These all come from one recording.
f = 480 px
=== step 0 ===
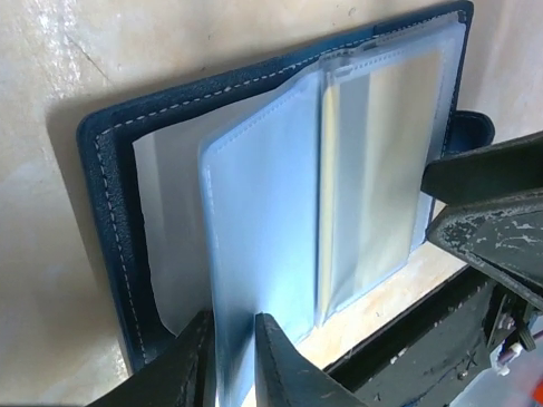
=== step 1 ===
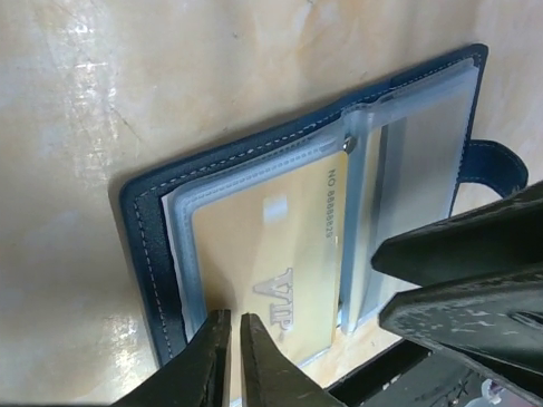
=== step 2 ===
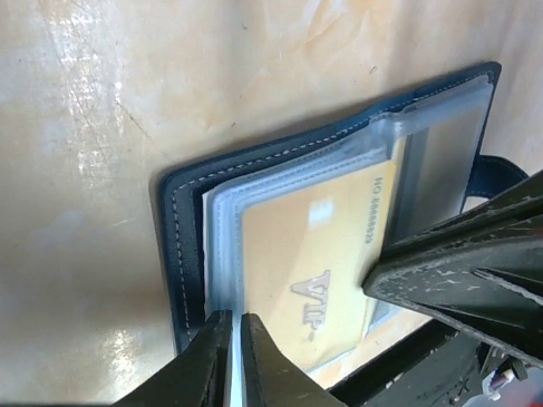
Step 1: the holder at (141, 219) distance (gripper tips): 4.7cm
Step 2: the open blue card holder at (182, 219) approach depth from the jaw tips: 0.8cm
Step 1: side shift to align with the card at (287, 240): 1.8cm to the right
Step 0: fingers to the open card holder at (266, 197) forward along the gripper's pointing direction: 1.8cm
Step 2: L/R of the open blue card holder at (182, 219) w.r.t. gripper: left
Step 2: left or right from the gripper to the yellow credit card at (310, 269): right
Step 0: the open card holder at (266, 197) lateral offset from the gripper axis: 0.9cm to the right
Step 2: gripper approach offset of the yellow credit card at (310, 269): 1.9cm
